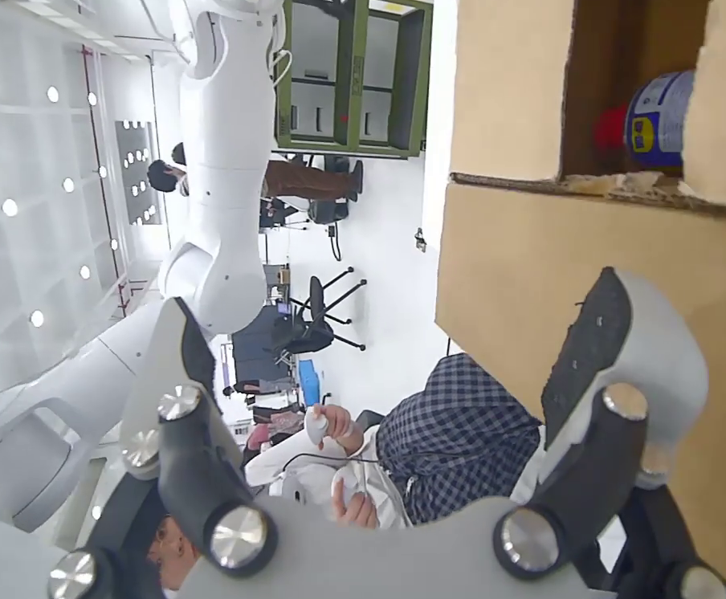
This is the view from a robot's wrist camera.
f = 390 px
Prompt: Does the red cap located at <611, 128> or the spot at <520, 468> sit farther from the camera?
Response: spot at <520, 468>

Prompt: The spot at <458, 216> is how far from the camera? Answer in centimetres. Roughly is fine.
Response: 27

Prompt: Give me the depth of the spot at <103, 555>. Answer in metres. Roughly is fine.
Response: 0.07

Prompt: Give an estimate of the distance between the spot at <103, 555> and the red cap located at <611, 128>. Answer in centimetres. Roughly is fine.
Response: 35

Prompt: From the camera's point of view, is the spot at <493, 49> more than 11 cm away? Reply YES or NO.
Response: YES

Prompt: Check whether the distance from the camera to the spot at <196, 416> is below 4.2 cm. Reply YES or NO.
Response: NO

